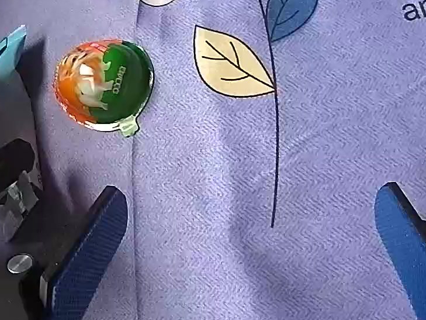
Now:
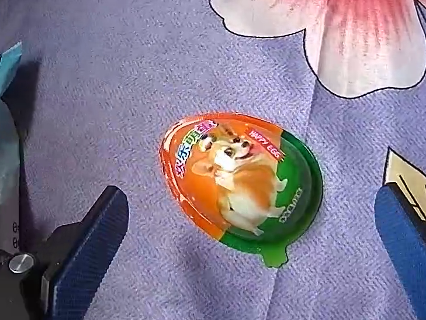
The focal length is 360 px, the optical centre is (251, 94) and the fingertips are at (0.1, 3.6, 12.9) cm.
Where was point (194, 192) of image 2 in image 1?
[65, 93]
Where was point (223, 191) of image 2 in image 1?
[75, 83]
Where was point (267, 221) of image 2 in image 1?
[104, 94]
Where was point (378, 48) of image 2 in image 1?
out of view
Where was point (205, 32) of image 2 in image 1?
[72, 2]
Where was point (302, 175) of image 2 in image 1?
[128, 59]
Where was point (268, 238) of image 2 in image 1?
[119, 113]
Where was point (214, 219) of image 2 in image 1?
[79, 107]
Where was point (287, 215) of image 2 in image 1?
[118, 87]
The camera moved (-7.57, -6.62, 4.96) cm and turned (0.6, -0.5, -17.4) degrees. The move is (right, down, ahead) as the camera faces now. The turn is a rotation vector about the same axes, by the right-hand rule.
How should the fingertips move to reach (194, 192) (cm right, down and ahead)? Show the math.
In image 1: (65, 93)
Lens distortion: large, but it mostly cancels out here
With the camera's turn undone = (65, 93) rotated by (-0.6, 0.5, 17.4) degrees = (77, 42)
Parallax in y = 42 - 192 = -150 px
Pixels from centre = 42 - 94 = -52 px
Depth = (focal length * move down - pixels from centre * move ahead) / parallax = (360 * (-6.62) - (-52) * 4.96) / (-150) = (-2383.2 - (-257.92)) / (-150) = -2125.28 / (-150) = 14.2 cm
Right of the camera ~ -2.3 cm
Down from the camera ~ 4.0 cm
Offset = (right, down, depth) - fingertips = (-2.3, 4.0, 14.2) - (0.1, 3.6, 12.9) = (-2.4, 0.4, 1.3) cm
Would the fingertips close on that exact spot? maybe
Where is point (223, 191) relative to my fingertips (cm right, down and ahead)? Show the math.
In image 1: (75, 83)
Lens distortion: large, but it mostly cancels out here
With the camera's turn undone = (75, 83) rotated by (-0.6, 0.5, 17.4) degrees = (90, 35)
Parallax in y = 35 - 191 = -156 px
Pixels from centre = 35 - 94 = -59 px
Depth = (focal length * move down - pixels from centre * move ahead) / parallax = (360 * (-6.62) - (-59) * 4.96) / (-156) = (-2383.2 - (-292.64)) / (-156) = -2090.56 / (-156) = 13.4 cm
Right of the camera = (x - centre x) * depth / focal length = (223 - 251) * 13.4 / 360 = -1.0 cm
Down from the camera = (y - centre y) * depth / focal length = (191 - 94) * 13.4 / 360 = 3.6 cm
Offset = (right, down, depth) - fingertips = (-1.0, 3.6, 13.4) - (0.1, 3.6, 12.9) = (-1.1, 0.0, 0.5) cm
Would the fingertips close on that exact spot? yes
